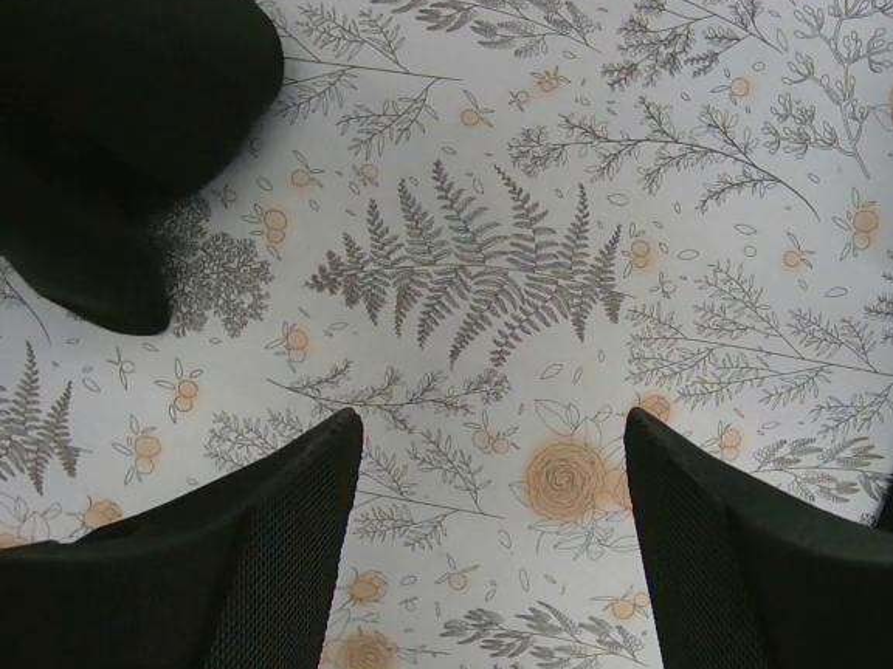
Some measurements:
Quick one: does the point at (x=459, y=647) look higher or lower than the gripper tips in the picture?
Lower.
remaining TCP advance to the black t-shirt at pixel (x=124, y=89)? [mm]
Roughly 163 millimetres.
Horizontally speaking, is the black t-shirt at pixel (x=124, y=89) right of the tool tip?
no
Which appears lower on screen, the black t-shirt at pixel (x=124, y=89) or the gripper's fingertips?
The gripper's fingertips.
